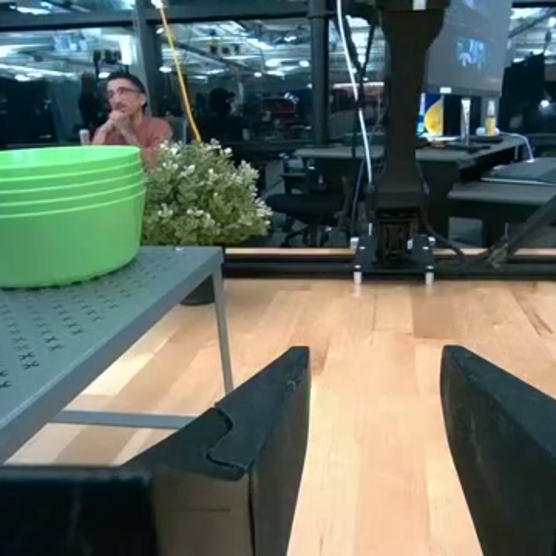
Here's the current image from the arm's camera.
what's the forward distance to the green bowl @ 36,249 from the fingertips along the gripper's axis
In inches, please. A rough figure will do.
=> 7 in
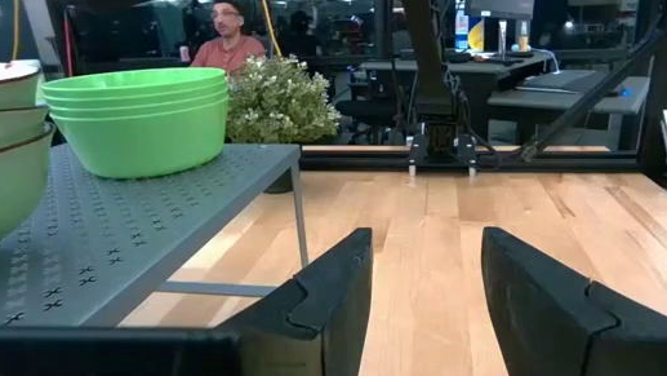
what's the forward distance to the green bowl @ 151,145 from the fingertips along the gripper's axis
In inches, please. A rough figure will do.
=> 7 in
